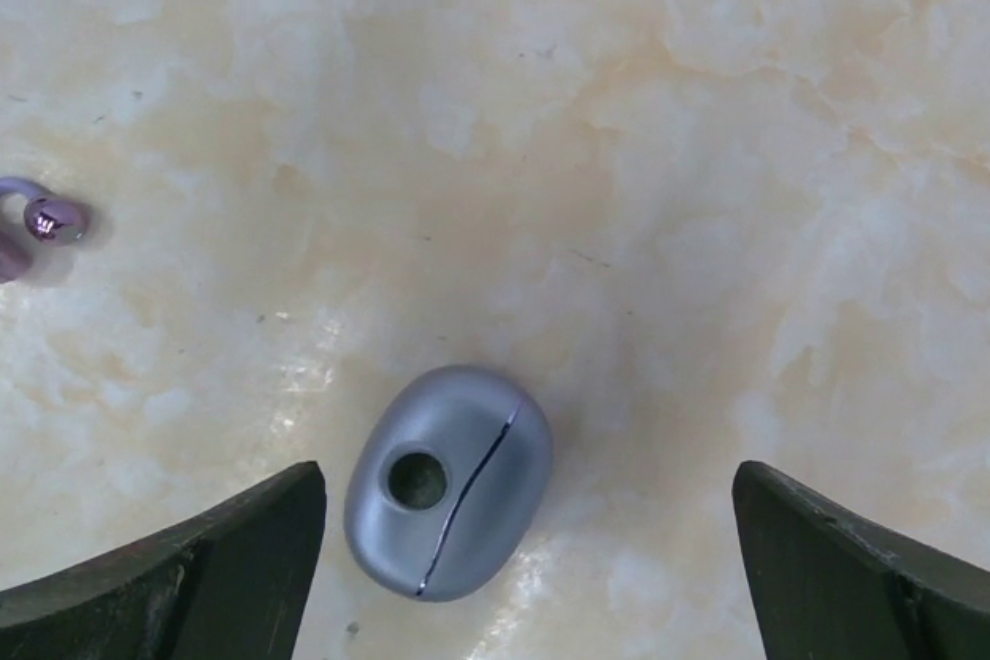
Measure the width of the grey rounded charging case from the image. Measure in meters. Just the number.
0.047
